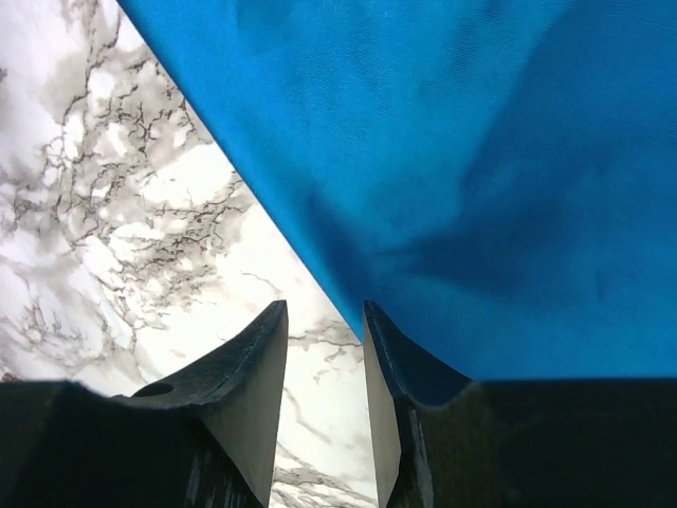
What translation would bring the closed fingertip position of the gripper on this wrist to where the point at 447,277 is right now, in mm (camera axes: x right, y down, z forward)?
(46, -11, 9)

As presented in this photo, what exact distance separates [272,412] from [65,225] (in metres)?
0.243

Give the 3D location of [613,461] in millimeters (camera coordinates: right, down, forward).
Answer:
(20, 15, 30)

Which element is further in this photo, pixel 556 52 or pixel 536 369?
pixel 536 369

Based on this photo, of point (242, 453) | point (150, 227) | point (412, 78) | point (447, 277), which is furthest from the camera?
point (150, 227)

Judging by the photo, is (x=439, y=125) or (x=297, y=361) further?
(x=297, y=361)

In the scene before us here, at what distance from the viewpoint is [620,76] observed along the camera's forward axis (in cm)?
10.5

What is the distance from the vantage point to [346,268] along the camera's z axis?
17.8 cm

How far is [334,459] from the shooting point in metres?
0.249

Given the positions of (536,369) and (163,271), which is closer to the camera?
(536,369)

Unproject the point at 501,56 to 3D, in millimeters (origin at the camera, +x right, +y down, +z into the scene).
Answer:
(45, -56, 116)

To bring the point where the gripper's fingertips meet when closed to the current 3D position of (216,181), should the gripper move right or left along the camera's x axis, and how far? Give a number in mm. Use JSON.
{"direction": "left", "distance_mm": 52}

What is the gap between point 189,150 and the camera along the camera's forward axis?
19.1cm

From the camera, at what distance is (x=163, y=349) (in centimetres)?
29.1

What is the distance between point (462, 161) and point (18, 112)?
0.262 m

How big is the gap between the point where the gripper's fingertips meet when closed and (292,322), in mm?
66

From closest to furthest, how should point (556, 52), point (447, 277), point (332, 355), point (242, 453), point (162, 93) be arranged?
point (242, 453) < point (556, 52) < point (447, 277) < point (162, 93) < point (332, 355)

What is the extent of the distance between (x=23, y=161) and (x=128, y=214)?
9.7cm

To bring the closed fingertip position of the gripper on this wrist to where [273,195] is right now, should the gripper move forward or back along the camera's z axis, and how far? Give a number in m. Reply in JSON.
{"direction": "forward", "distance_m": 0.029}

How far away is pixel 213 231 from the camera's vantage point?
8.19 inches

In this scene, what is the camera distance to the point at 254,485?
0.304 feet

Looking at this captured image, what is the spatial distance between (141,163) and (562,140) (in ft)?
0.626

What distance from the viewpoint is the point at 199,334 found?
0.258m

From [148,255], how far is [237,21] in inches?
5.97

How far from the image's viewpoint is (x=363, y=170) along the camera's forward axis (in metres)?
0.154

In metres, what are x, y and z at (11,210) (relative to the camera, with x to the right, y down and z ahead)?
(-0.248, -0.035, 0.308)

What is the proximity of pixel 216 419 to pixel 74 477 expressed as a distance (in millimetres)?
30
